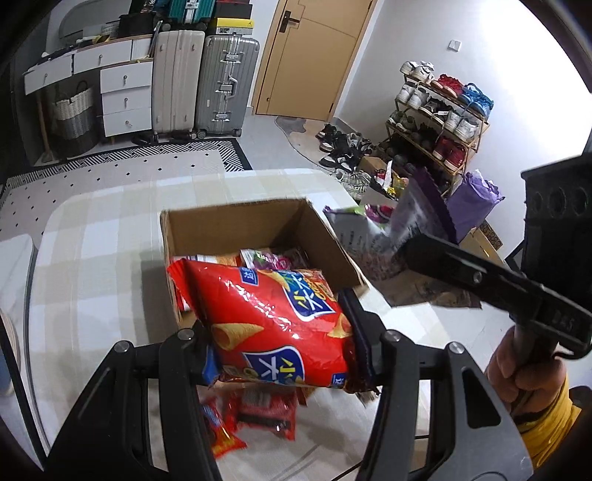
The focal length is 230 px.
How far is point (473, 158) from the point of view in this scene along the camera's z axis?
1.402 m

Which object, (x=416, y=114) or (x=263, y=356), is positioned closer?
(x=263, y=356)

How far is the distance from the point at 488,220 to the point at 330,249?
5.885 feet

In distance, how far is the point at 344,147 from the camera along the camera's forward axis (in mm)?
2029

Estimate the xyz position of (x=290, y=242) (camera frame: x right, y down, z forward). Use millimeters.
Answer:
(-5, 18, 432)

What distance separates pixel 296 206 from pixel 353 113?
9.146ft

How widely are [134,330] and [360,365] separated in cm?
32.3

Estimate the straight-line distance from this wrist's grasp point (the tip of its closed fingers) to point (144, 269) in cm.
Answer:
31.0

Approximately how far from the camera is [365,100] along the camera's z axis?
2.349m

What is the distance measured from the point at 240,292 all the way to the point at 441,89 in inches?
79.69

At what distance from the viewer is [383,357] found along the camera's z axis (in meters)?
0.065

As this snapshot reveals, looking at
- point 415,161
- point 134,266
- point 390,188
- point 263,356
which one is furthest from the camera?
point 415,161

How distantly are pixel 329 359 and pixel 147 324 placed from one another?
307 millimetres

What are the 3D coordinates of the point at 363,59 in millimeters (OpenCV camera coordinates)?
(902, -2234, 2165)

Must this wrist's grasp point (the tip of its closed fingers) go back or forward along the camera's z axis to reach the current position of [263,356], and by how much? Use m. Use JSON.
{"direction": "back", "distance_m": 0.061}

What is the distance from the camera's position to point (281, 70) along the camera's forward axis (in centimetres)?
198.6

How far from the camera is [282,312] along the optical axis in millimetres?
76

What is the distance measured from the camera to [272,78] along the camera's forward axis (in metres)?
2.038

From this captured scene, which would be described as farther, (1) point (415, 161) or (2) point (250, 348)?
(1) point (415, 161)

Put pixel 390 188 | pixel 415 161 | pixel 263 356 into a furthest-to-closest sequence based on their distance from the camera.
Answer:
pixel 415 161, pixel 390 188, pixel 263 356

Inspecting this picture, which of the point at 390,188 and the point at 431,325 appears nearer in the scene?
the point at 431,325

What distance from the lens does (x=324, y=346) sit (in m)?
0.073

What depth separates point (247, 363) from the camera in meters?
0.071

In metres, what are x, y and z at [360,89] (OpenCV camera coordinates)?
(0.856, -1.829, 2.369)

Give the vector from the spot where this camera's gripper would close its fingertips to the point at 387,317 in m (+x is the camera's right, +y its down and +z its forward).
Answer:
(0.176, 0.122, 0.250)

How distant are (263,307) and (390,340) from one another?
4.6 cm

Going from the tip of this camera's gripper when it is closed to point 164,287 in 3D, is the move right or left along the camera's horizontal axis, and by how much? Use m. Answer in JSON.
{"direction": "left", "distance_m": 0.204}
